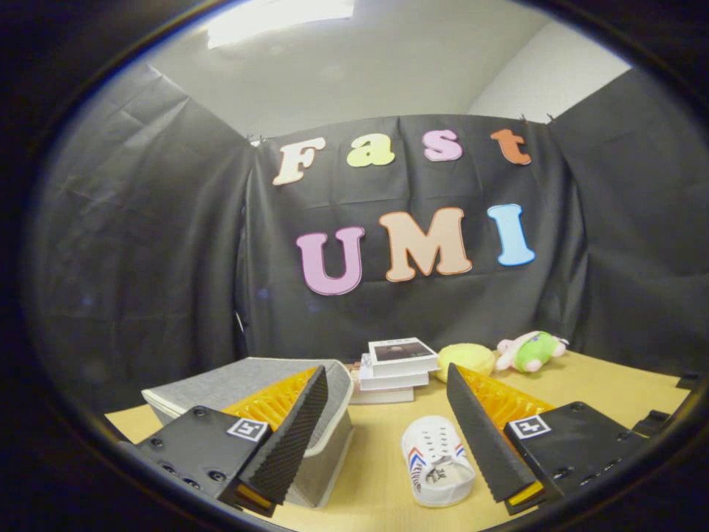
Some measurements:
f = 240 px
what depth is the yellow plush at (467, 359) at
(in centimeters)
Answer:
50.3
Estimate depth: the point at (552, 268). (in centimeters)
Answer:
82.8
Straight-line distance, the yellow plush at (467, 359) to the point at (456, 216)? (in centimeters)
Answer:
71.1
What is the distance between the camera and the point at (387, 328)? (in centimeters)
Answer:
95.2
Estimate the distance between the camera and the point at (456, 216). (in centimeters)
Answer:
96.3
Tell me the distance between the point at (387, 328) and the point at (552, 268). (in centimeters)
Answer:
81.8
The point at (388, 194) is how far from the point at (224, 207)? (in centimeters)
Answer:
80.3
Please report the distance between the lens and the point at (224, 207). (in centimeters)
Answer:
105.6
